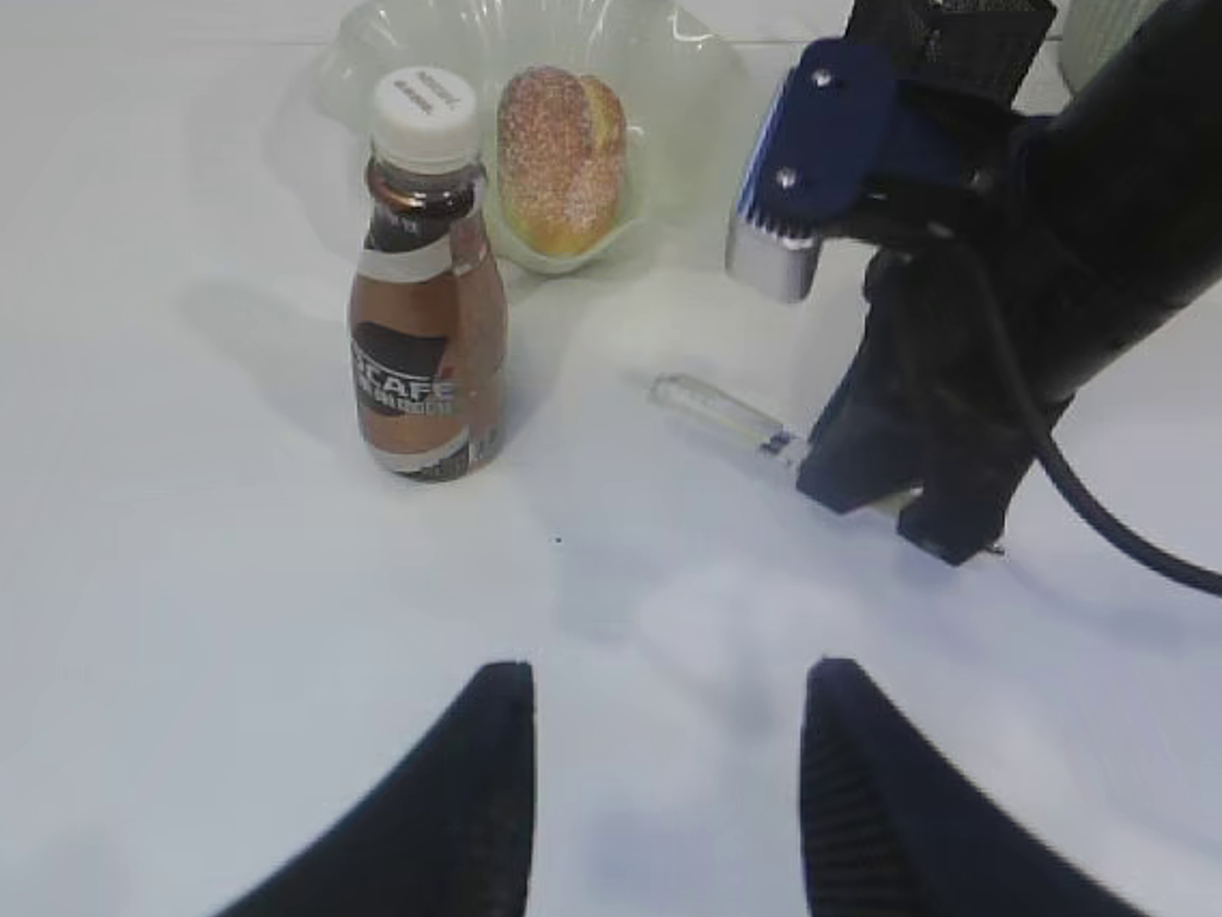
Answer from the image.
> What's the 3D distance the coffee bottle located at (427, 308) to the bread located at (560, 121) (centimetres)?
Approximately 16.8 cm
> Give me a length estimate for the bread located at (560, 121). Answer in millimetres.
Approximately 90 mm
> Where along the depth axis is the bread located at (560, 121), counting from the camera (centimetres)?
Approximately 48.6 cm
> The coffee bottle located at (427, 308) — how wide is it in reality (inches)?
Approximately 1.9 in
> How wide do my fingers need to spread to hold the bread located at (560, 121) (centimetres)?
Approximately 5.9 cm
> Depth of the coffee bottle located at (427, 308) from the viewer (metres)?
Approximately 0.358 m
